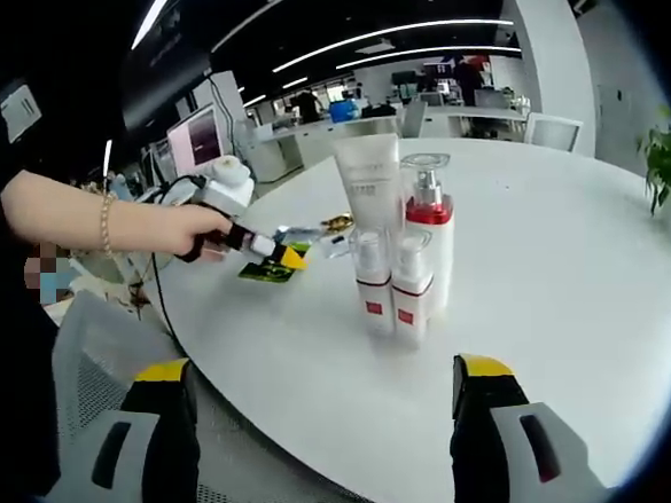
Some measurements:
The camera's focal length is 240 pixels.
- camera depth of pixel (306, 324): 28.5 cm
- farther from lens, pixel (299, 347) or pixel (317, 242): pixel (317, 242)
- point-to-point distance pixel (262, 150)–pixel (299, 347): 377.9 cm
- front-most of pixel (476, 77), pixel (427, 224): pixel (427, 224)
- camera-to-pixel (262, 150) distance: 345.1 cm
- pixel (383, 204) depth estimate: 20.7 cm
